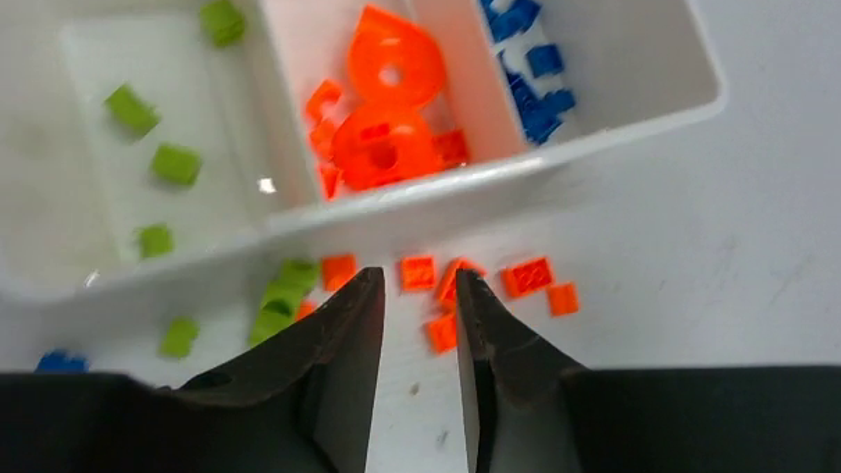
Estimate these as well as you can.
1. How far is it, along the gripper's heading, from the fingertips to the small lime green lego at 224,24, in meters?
About 0.141 m.
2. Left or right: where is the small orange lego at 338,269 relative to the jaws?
I'd say left.
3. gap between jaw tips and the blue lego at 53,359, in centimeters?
Estimated at 16.5 cm.
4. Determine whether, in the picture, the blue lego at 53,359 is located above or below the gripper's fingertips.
The blue lego at 53,359 appears below the gripper's fingertips in the picture.
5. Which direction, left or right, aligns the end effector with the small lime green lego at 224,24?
Left for the small lime green lego at 224,24.
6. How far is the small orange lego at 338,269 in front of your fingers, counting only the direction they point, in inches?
2.5 in from the fingertips.
